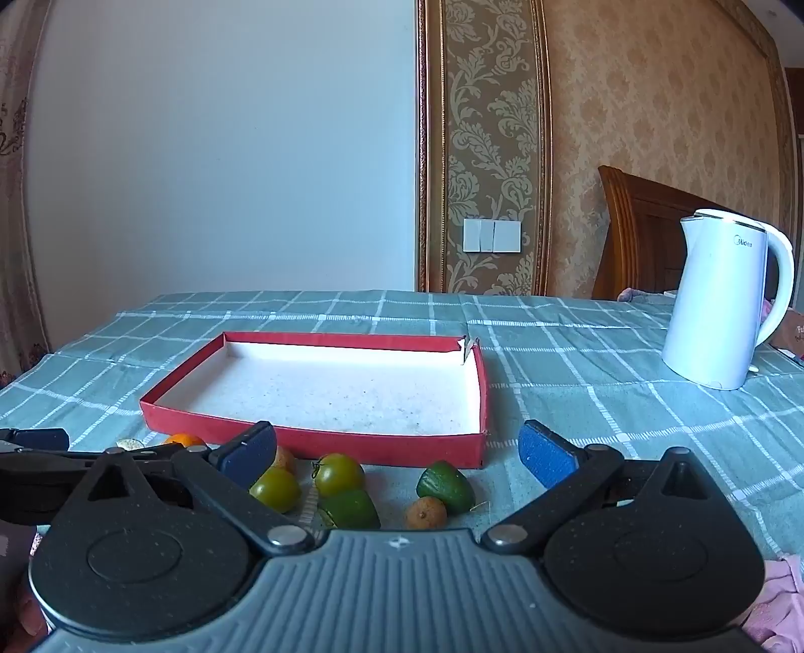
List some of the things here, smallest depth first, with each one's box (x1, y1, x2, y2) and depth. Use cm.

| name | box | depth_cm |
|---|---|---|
| green avocado | [318, 489, 381, 530] | 20.9 |
| brown round fruit | [406, 496, 447, 530] | 21.3 |
| green tomato | [249, 467, 301, 513] | 22.5 |
| green avocado | [416, 461, 475, 515] | 23.6 |
| green tomato | [312, 454, 365, 498] | 23.9 |
| orange fruit | [163, 433, 206, 448] | 24.7 |
| brown round fruit | [271, 446, 295, 474] | 25.9 |
| red white box lid | [140, 332, 487, 468] | 37.7 |
| white wall switch | [463, 219, 482, 252] | 95.9 |
| white wall switch | [479, 220, 495, 252] | 96.7 |
| white wall switch | [491, 220, 521, 253] | 98.7 |
| wooden headboard | [592, 166, 778, 300] | 103.0 |

